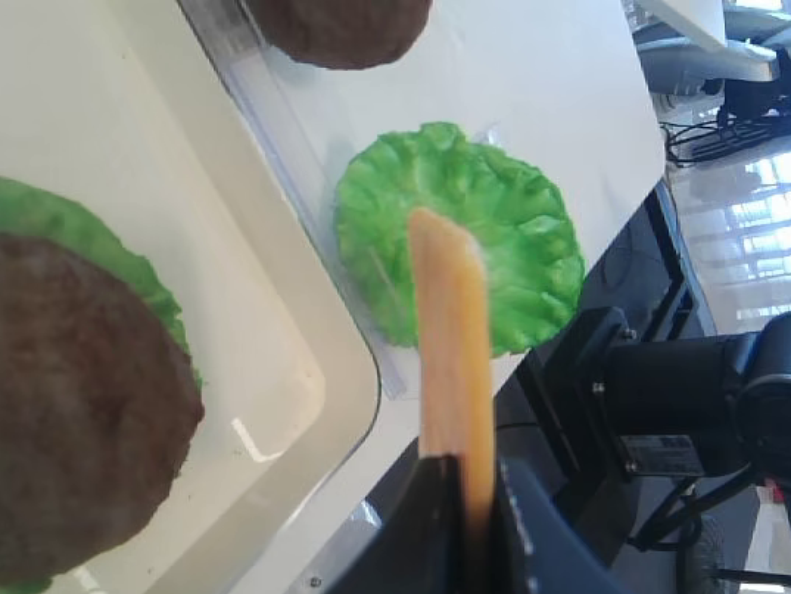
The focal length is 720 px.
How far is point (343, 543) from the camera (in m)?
0.327
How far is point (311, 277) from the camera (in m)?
0.297
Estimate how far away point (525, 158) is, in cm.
47.2
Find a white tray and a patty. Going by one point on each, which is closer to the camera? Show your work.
White tray: pixel (139, 139), depth ~ 26.3 cm
Patty: pixel (97, 397), depth ~ 20.0 cm
Comparison: 20.0 < 26.3
Answer: patty
